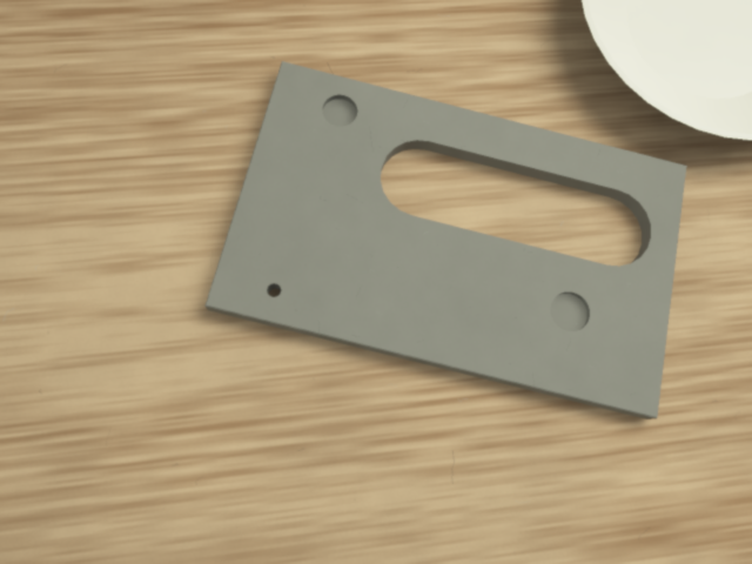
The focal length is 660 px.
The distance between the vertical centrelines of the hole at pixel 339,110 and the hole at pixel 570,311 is 5.6 in.
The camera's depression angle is 74 degrees.
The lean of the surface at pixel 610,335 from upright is 90 degrees.
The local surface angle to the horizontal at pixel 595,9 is 36 degrees.
